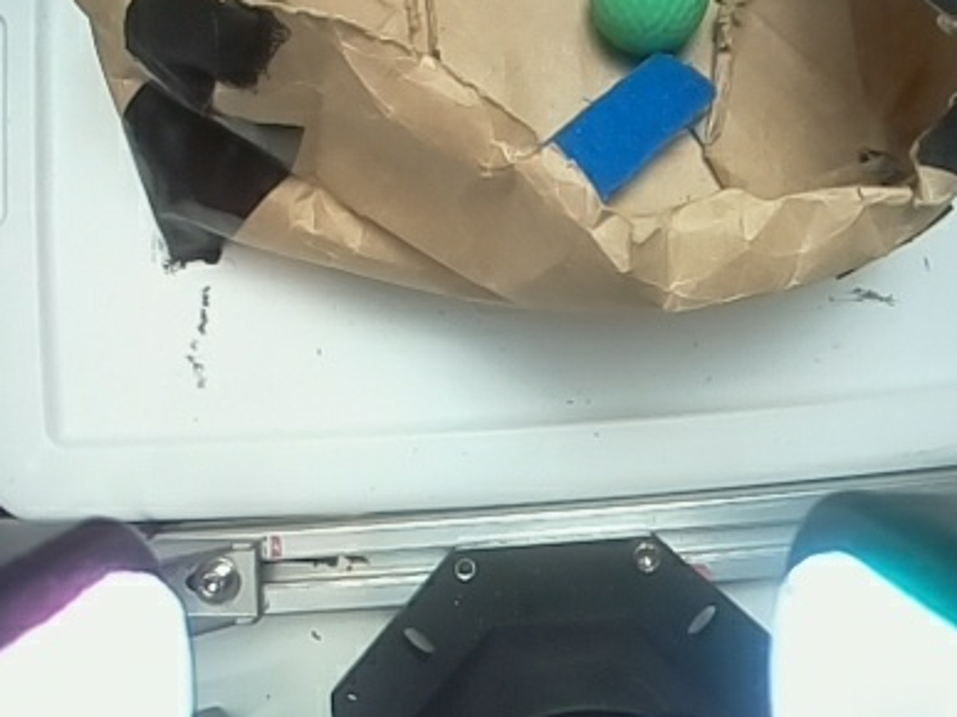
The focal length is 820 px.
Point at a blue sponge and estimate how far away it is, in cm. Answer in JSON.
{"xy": [612, 139], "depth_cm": 27.7}
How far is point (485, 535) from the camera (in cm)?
28.2
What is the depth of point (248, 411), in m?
0.29
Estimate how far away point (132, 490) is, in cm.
28.5
